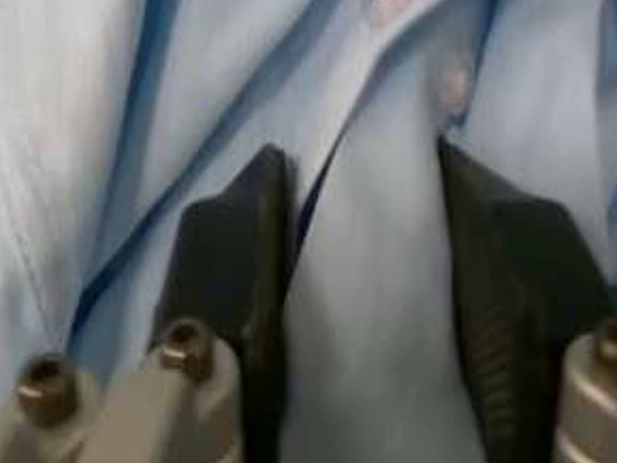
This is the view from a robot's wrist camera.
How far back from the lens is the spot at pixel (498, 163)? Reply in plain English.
It's roughly 13.4 centimeters from the lens.

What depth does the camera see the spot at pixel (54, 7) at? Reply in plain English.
It's roughly 14.3 centimeters from the lens.

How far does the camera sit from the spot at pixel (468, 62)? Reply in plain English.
The spot at pixel (468, 62) sits about 13.8 centimeters away.

